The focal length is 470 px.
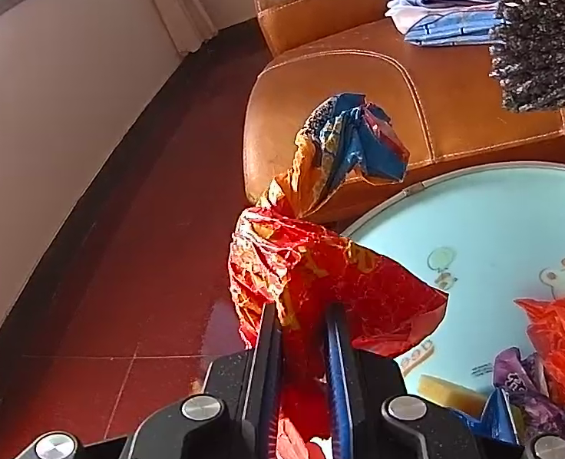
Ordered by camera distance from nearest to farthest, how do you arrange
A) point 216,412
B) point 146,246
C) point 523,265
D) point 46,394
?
point 216,412 < point 523,265 < point 46,394 < point 146,246

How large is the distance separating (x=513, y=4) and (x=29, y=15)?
6.177ft

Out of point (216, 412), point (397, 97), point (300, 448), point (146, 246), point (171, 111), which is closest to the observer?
point (216, 412)

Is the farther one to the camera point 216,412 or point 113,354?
point 113,354

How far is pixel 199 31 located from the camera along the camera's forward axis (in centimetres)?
252.7

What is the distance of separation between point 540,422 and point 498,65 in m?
0.21

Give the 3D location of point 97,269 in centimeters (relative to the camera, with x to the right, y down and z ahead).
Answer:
(-62.6, 14.1, 151.6)

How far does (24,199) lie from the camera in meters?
1.44

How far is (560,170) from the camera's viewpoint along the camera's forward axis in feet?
0.77

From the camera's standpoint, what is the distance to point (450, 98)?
2.598 feet

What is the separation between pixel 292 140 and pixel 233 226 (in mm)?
566

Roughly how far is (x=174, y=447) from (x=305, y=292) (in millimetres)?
57

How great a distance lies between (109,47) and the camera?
1963mm

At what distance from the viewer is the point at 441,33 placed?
838mm

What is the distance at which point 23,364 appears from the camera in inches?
50.03

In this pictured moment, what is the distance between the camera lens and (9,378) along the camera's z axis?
4.033 ft

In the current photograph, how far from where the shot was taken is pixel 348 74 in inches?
36.26

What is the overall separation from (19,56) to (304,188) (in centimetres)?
172.1

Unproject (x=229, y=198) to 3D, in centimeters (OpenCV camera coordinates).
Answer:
(-17.1, -10.1, 153.9)

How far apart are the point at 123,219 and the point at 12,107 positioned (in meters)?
0.59

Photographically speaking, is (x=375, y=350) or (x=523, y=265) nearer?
(x=375, y=350)

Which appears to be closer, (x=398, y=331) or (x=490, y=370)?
(x=398, y=331)

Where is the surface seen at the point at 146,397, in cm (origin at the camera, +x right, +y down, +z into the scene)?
(-32.3, 39.8, 104.2)
